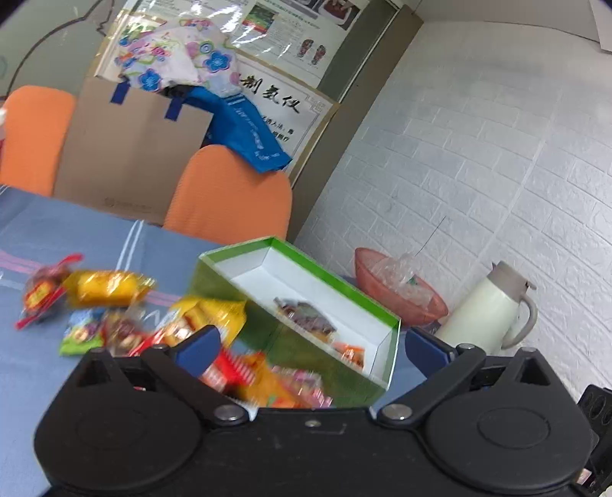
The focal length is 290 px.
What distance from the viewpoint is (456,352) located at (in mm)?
96

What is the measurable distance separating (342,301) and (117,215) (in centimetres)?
68.4

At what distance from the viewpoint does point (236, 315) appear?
0.284 m

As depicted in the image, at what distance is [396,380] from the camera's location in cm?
42.4

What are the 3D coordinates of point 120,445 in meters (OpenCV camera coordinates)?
(-0.040, 0.038, 0.039)

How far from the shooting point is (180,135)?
689 millimetres

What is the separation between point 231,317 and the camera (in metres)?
0.277

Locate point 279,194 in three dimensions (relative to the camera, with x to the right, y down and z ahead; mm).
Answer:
(-106, -197, 829)

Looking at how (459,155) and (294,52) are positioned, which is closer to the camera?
(459,155)

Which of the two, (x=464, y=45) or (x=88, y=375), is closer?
(x=88, y=375)

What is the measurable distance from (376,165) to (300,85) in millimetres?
426

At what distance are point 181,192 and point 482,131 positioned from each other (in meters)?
0.850

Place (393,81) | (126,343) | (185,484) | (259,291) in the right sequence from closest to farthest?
(185,484)
(126,343)
(259,291)
(393,81)

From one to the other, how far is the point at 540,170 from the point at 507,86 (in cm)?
31.4

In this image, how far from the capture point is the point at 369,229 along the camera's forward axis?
95.6cm

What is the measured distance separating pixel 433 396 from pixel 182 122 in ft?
2.786

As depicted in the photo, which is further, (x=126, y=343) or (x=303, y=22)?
(x=303, y=22)

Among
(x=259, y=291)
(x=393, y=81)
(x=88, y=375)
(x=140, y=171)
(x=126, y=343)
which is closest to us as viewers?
(x=88, y=375)

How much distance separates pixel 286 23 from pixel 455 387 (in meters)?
1.159

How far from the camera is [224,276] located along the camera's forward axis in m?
0.324

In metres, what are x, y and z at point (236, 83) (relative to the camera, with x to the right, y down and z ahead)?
(-0.252, -0.569, 0.757)

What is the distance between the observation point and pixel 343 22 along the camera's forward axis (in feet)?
2.717

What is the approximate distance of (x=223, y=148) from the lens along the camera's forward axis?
0.698 meters
